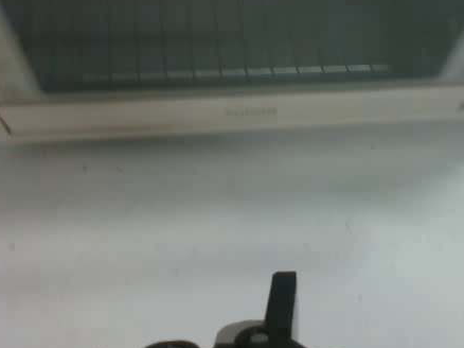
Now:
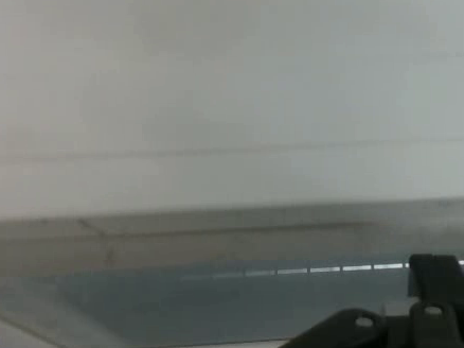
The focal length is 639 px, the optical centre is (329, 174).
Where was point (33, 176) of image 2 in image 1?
out of view
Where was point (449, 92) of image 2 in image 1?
out of view
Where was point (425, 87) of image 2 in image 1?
out of view
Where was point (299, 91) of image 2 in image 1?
out of view
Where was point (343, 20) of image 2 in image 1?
out of view
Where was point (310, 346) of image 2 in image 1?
on the gripper
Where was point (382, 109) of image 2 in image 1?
out of view
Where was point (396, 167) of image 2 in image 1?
out of view
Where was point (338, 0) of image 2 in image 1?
out of view
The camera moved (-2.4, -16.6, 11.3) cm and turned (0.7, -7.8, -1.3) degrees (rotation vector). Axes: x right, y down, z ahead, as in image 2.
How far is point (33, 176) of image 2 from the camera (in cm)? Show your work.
Match in image 1: out of view, so can't triangulate
Depth by eye ≈ 21.3 cm
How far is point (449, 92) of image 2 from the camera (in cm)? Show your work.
Match in image 1: out of view, so can't triangulate
Depth by eye ≈ 23.1 cm
